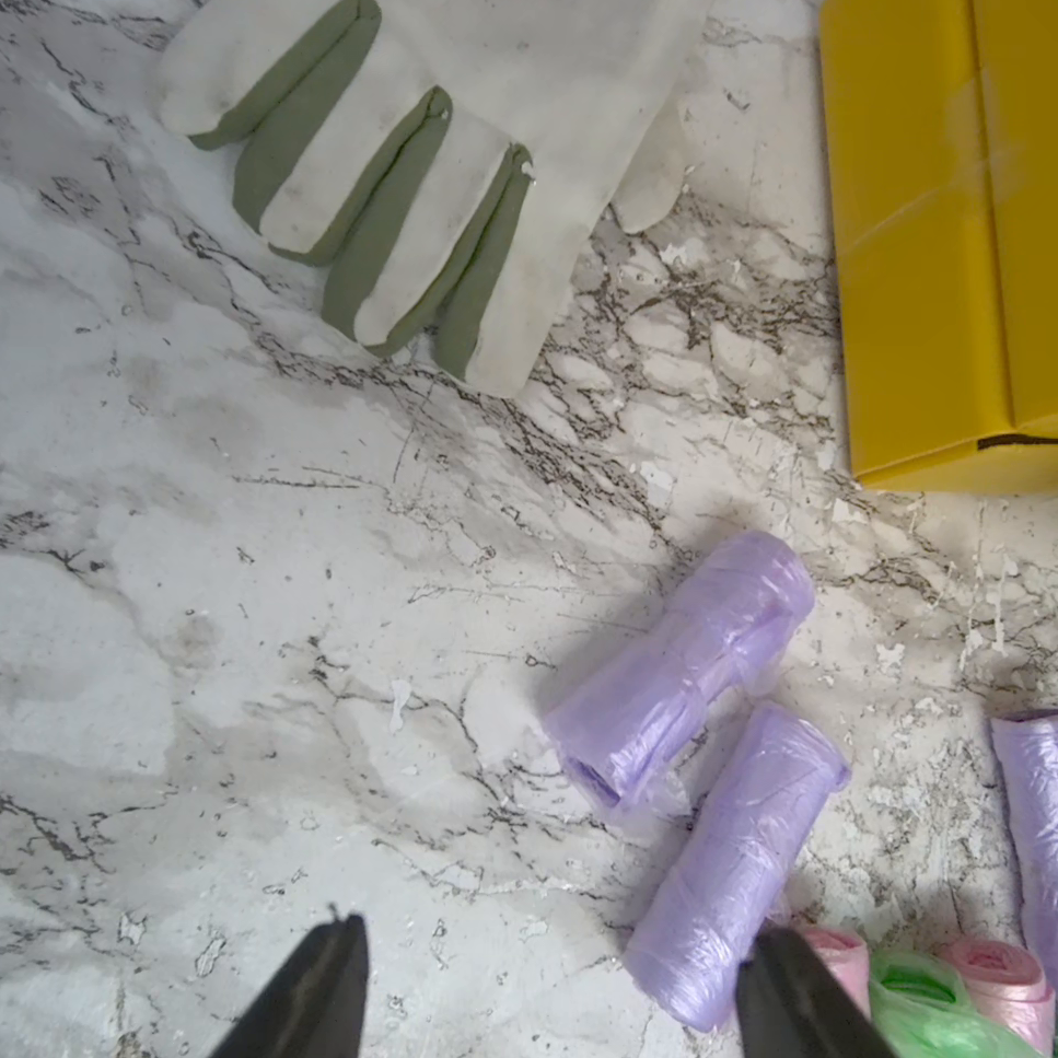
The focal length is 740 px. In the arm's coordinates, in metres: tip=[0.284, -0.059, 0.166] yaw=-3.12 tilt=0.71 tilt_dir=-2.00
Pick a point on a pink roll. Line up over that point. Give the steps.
Pink roll: pixel (1007, 984)
Going straight down, the gripper lands at: (382, 785)
Error right in the image ≈ 0.222 m
Error up in the image ≈ -0.074 m
Image right, in the arm's axes = (cos(yaw), sin(yaw)) = (cos(-3.12), sin(-3.12)) = (-1.000, -0.022)
Image up, in the arm's axes = (-sin(yaw), cos(yaw)) = (0.022, -1.000)
Move = error right × image right + error up × image up = 0.222 × (-1.000, -0.022) + (-0.074) × (0.022, -1.000) = (-0.224, 0.069) m
Target = tip + move = (0.284, -0.059) + (-0.224, 0.069) = (0.060, 0.010) m
Distance to move = √((-0.224)² + 0.069²) = 0.234 m
Lined up before moving (within 0.02 m)? 0.234 ≥ 0.02, so no
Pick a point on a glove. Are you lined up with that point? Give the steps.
Glove: pixel (438, 58)
Going straight down, the gripper lands at: (382, 785)
Error right in the image ≈ 0.011 m
Error up in the image ≈ 0.234 m
Image right, in the arm's axes = (cos(yaw), sin(yaw)) = (cos(-3.12), sin(-3.12)) = (-1.000, -0.022)
Image up, in the arm's axes = (-sin(yaw), cos(yaw)) = (0.022, -1.000)
Move = error right × image right + error up × image up = 0.011 × (-1.000, -0.022) + 0.234 × (0.022, -1.000) = (-0.006, -0.234) m
Target = tip + move = (0.284, -0.059) + (-0.006, -0.234) = (0.278, -0.293) m
Distance to move = √((-0.006)² + (-0.234)²) = 0.234 m
Lined up (within 0.02 m)? 0.234 ≥ 0.02, so no
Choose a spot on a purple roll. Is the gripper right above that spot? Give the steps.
Purple roll: pixel (714, 897)
Going straight down, the gripper lands at: (382, 785)
Error right in the image ≈ 0.101 m
Error up in the image ≈ -0.033 m
Image right, in the arm's axes = (cos(yaw), sin(yaw)) = (cos(-3.12), sin(-3.12)) = (-1.000, -0.022)
Image up, in the arm's axes = (-sin(yaw), cos(yaw)) = (0.022, -1.000)
Move = error right × image right + error up × image up = 0.101 × (-1.000, -0.022) + (-0.033) × (0.022, -1.000) = (-0.102, 0.031) m
Target = tip + move = (0.284, -0.059) + (-0.102, 0.031) = (0.182, -0.028) m
Distance to move = √((-0.102)² + 0.031²) = 0.107 m
Lined up (within 0.02 m)? 0.107 ≥ 0.02, so no
